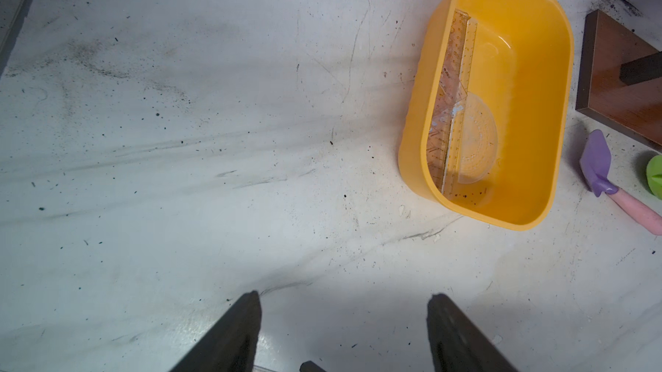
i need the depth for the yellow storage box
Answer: About 220 mm
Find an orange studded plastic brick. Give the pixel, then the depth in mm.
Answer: Not found
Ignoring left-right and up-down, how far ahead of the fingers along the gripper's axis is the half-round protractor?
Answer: About 227 mm
